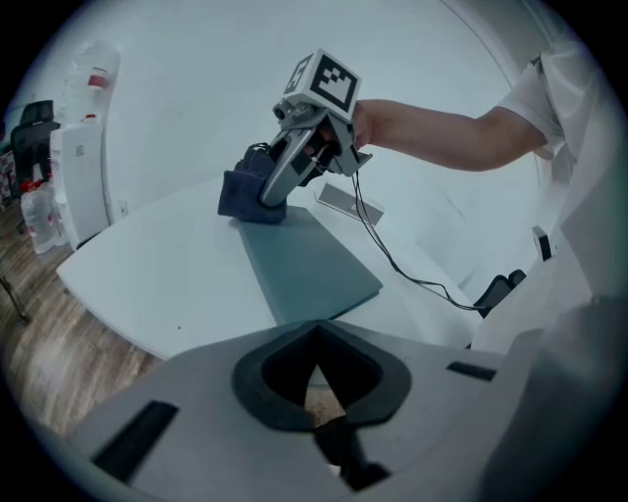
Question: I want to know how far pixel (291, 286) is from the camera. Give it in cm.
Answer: Maybe 13.4 cm.

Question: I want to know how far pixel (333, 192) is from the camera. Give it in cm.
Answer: Maybe 43.5 cm.

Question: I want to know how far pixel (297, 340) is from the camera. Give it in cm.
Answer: Maybe 8.1 cm.

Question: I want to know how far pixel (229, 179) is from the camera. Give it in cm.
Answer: Maybe 13.5 cm.

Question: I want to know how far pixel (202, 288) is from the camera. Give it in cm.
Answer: Maybe 9.1 cm.

